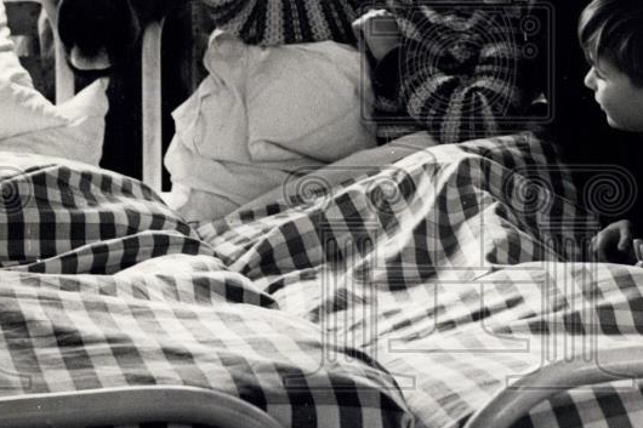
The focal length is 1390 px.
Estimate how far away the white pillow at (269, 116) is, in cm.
186.2
